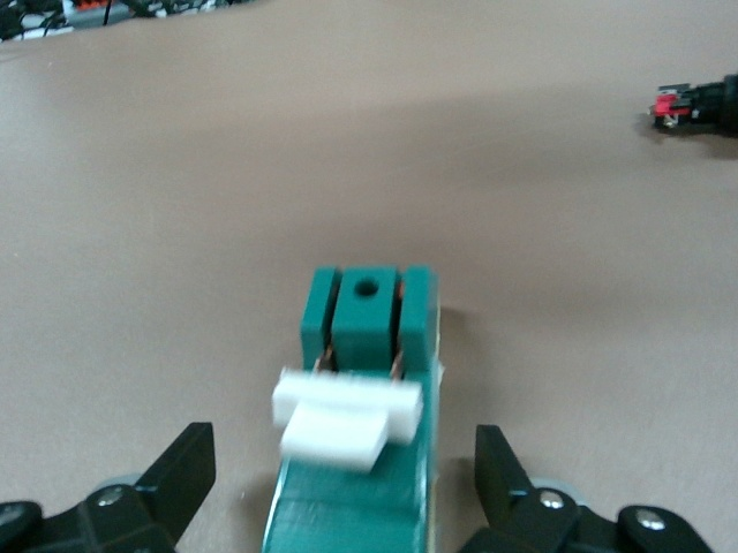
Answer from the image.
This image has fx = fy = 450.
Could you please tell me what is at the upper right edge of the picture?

It is a small, dark device with a red part at its left end, partly cut off by the edge of the photo.

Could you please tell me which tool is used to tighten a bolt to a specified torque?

A torque wrench

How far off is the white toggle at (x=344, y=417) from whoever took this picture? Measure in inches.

around 4.6in

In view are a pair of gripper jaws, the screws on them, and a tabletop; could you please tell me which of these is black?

Jaws

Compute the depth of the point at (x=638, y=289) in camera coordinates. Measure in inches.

around 7.6in

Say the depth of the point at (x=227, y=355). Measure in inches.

around 8.0in

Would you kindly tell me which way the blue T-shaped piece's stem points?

The T-shaped piece is actually white rather than blue, and its stem points toward the bottom of the picture.

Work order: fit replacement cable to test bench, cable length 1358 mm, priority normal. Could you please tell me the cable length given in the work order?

1358 mm

